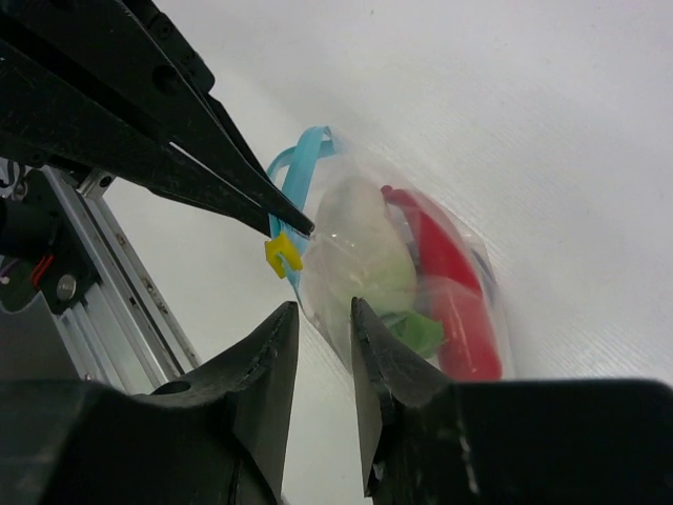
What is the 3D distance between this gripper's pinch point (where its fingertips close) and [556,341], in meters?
0.197

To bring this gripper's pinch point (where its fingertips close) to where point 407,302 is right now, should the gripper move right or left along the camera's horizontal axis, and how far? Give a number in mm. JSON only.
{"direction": "right", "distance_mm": 46}

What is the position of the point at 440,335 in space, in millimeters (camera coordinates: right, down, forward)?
(59, 46, 243)

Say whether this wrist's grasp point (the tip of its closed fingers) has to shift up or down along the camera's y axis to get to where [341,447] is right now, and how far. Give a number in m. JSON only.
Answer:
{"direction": "down", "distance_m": 0.127}

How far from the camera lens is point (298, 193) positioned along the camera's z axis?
0.189 metres

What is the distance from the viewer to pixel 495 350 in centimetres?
25.6

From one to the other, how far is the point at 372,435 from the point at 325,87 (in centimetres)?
36.4

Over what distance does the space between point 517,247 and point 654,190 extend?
90mm

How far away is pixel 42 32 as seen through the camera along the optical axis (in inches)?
4.14

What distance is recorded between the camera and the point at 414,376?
0.266 feet

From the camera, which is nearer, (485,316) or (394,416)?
(394,416)

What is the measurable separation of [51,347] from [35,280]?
0.083m

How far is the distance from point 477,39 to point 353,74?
108 mm

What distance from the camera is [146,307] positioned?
0.417 m

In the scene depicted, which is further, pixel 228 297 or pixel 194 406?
pixel 228 297

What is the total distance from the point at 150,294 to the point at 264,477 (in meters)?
0.376

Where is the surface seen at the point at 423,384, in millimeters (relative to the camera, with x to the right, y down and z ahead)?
(15, 24, 76)

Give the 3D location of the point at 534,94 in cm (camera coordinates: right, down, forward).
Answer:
(14.7, -12.1, 30.8)

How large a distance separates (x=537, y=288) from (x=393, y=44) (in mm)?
241

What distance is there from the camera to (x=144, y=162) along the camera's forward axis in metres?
0.136

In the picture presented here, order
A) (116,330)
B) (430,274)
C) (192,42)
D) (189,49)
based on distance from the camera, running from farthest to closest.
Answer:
(192,42)
(116,330)
(430,274)
(189,49)

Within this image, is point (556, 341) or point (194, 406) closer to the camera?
point (194, 406)

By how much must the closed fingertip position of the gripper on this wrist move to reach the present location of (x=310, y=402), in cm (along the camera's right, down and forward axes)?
(-1.7, 9.8, 18.2)

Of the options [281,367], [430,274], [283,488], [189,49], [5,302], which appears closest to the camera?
[281,367]

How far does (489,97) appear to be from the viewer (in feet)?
1.054

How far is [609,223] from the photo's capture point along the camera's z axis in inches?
10.74

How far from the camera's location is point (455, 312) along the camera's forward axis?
0.246 meters
